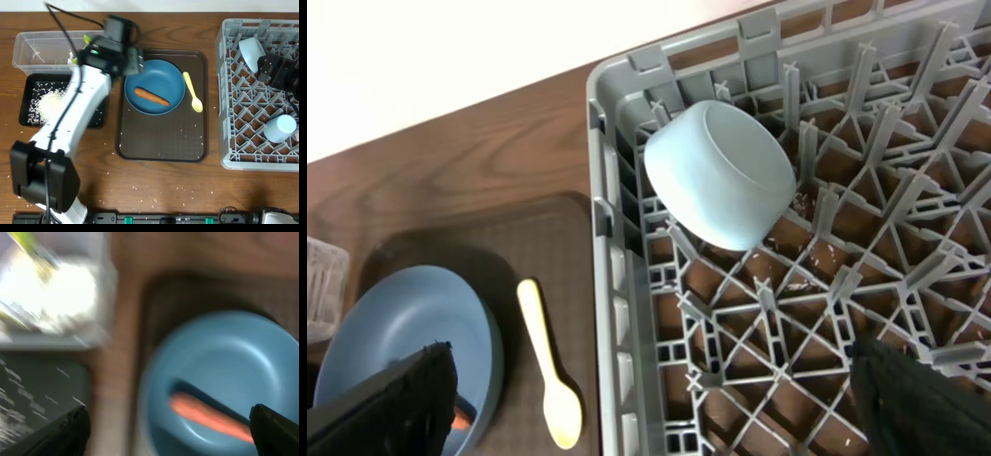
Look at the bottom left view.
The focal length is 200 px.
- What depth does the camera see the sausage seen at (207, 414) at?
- Seen from the camera, the sausage seen at (207, 414) lies at a depth of 243 millimetres.
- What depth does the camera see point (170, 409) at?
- Seen from the camera, point (170, 409) lies at a depth of 253 millimetres.
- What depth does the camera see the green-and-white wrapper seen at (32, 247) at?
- Seen from the camera, the green-and-white wrapper seen at (32, 247) lies at a depth of 211 millimetres.
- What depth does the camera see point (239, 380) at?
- Seen from the camera, point (239, 380) lies at a depth of 257 millimetres.
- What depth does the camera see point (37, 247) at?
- Seen from the camera, point (37, 247) lies at a depth of 210 millimetres.
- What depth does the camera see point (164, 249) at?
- Seen from the camera, point (164, 249) lies at a depth of 283 millimetres.
